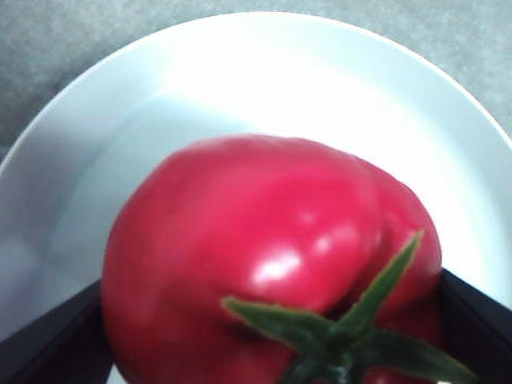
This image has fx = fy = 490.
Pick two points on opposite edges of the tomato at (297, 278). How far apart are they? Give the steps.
True span ≈ 7.4 cm
Opposite edges: (102, 278), (438, 278)
Span in the image = 438 − 102 = 336 px
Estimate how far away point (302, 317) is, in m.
0.086
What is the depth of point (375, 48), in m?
0.182
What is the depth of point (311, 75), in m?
0.186
